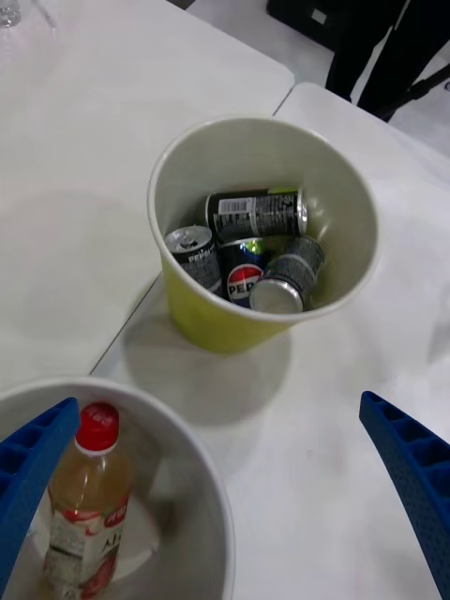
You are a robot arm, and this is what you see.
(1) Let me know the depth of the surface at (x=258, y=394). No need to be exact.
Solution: 19 in.
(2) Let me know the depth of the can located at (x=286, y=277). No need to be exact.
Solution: 14 in.
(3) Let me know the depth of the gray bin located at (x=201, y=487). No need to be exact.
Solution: 10 in.
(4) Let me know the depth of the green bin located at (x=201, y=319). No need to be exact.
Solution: 14 in.
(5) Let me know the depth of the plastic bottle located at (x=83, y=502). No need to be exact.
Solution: 11 in.
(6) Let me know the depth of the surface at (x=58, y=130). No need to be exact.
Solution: 23 in.
